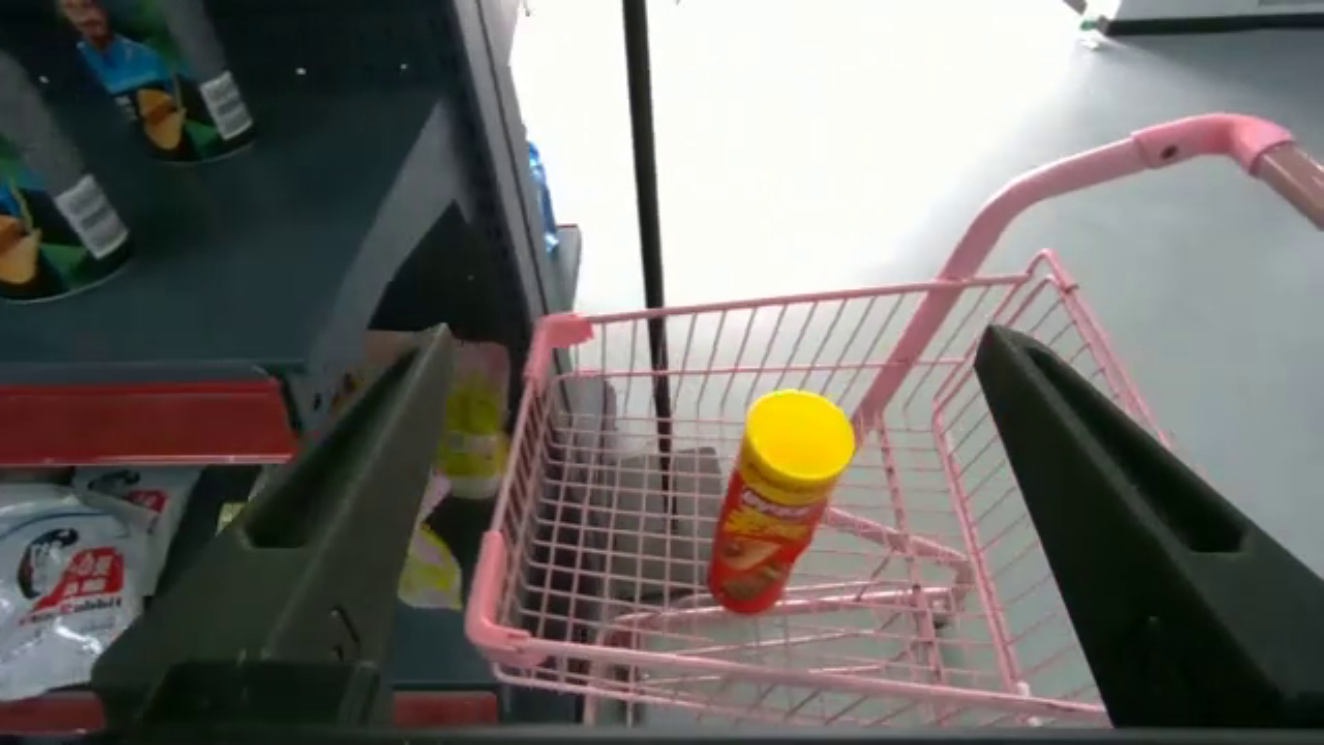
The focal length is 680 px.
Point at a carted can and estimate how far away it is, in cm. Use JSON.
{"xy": [776, 497], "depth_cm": 41.0}
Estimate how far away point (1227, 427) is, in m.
1.346
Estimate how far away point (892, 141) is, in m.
2.067
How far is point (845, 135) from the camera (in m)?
2.108
